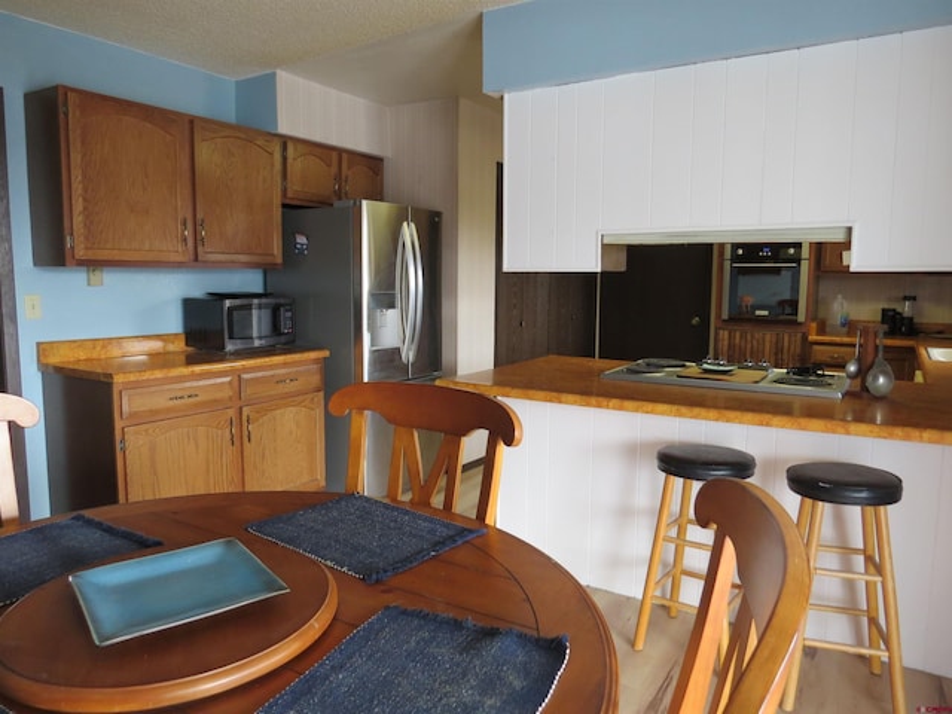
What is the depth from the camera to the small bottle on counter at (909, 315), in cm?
475.8
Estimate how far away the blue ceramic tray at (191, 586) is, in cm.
95.1
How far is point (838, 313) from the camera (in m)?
5.043
